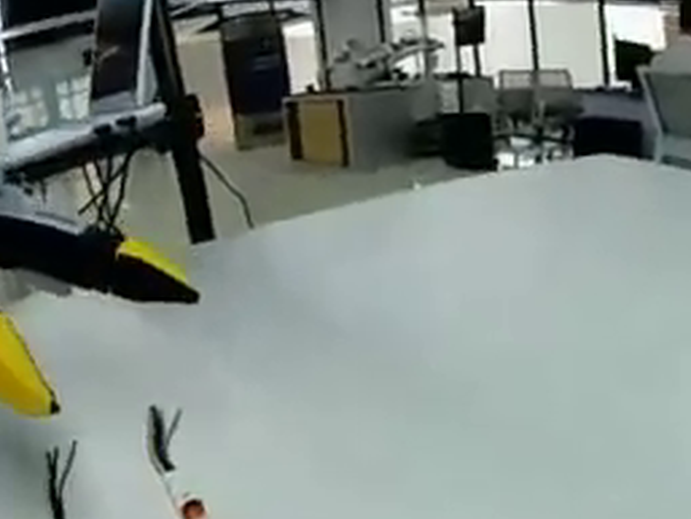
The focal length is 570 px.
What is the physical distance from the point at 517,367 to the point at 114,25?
0.622m

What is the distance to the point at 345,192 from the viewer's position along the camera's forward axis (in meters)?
4.253

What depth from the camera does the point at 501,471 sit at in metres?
0.224

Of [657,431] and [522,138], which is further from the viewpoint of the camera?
[522,138]

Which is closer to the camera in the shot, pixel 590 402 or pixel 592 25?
pixel 590 402

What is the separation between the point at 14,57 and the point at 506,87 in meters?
4.831

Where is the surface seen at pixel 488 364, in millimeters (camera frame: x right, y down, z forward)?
(81, 57, 311)

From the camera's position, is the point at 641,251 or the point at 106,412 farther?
the point at 641,251

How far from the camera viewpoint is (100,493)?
0.224 meters

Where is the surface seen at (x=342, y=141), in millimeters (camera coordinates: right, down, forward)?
(-11, -1058, 4988)

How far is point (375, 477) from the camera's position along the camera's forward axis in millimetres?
227

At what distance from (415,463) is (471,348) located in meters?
0.112

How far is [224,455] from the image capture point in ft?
0.818

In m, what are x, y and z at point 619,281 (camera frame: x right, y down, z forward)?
(0.217, 0.009, 0.413)

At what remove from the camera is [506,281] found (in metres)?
0.429

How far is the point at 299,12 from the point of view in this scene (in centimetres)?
576.6

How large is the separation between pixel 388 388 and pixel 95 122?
412 millimetres

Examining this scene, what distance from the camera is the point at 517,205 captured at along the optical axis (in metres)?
0.653

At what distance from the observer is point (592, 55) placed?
5026mm

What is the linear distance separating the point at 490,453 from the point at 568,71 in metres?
5.505

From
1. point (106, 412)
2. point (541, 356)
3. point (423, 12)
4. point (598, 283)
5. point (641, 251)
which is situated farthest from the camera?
point (423, 12)

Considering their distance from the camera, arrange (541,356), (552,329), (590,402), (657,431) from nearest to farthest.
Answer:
(657,431) → (590,402) → (541,356) → (552,329)

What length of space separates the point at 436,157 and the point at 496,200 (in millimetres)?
4706
